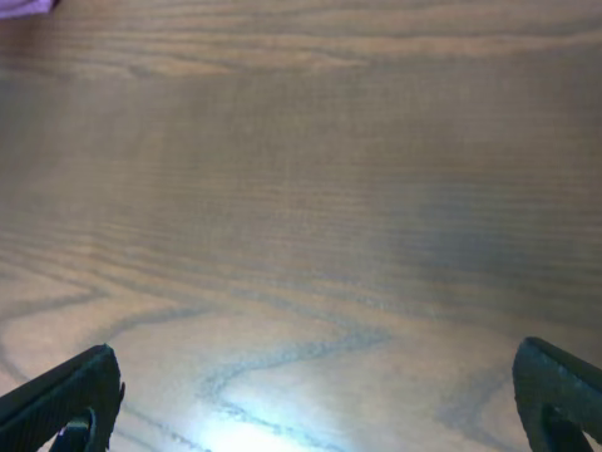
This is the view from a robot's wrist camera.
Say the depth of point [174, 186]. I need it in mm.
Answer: about 295mm
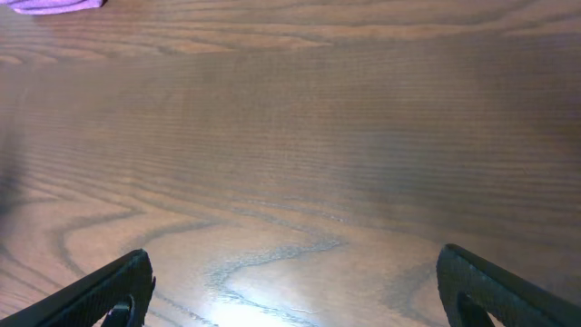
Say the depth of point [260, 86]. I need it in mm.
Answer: about 287mm
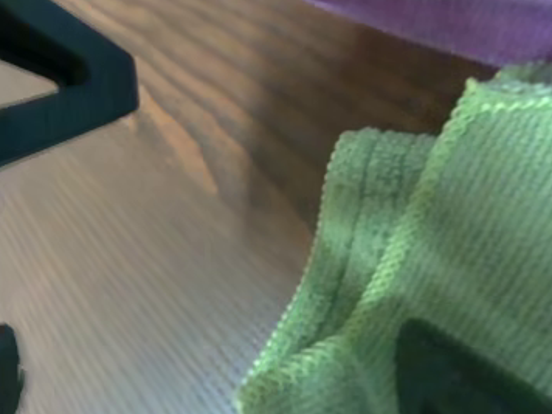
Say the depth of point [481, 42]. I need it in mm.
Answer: about 150mm
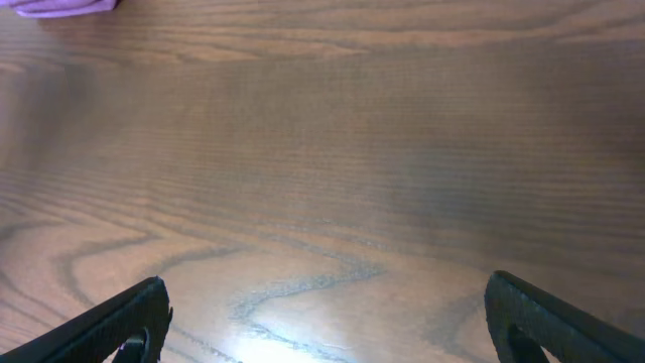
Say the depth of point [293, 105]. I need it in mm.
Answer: about 285mm
